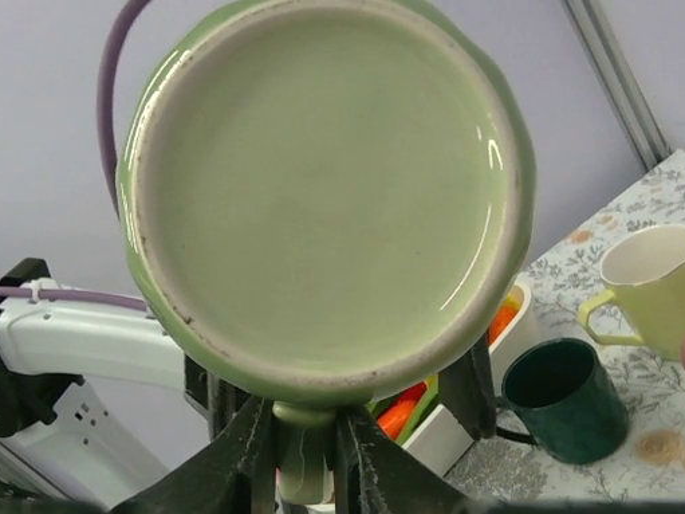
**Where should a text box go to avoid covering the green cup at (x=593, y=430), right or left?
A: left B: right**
A

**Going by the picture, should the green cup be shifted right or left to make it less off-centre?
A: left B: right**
A

